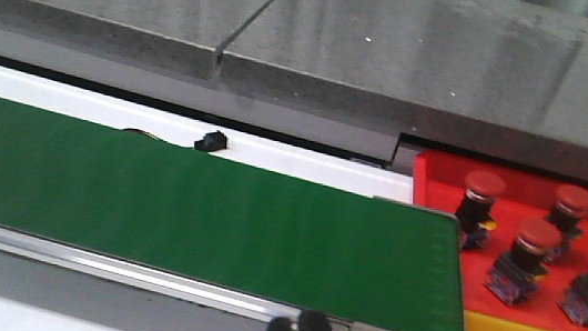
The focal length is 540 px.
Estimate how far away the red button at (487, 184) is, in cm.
47.2
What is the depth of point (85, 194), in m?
0.412
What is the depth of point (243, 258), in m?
0.388
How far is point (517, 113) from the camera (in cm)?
61.2
